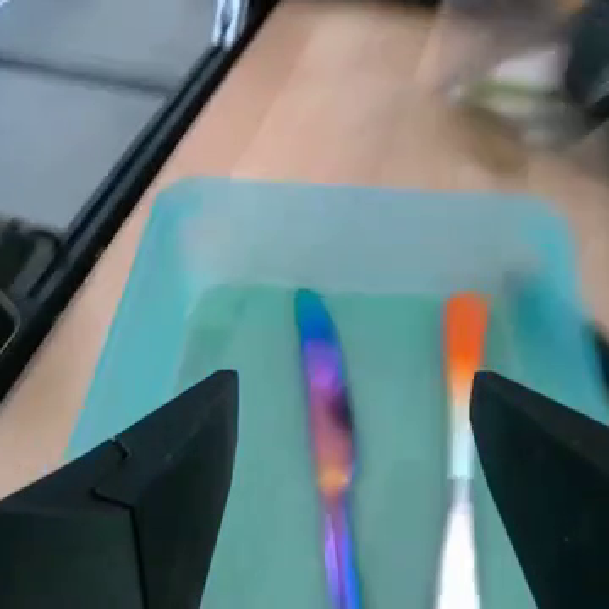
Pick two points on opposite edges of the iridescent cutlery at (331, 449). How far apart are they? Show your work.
True size ≈ 1.9 cm
Opposite edges: (312, 451), (354, 447)
Apparent size = √((354 - 312)² + (451 - 447)²) = 42 px
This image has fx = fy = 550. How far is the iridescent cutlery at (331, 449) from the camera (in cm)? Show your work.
Distance = focal length × true size / apparent size = 550 × 1.9 / 42 = 24.9 cm
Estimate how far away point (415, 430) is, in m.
0.255
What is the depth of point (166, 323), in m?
0.269
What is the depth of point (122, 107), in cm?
176.2
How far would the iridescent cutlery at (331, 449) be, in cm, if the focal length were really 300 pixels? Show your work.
Distance = focal length × true size / apparent size = 300 × 1.9 / 42 = 13.6 cm
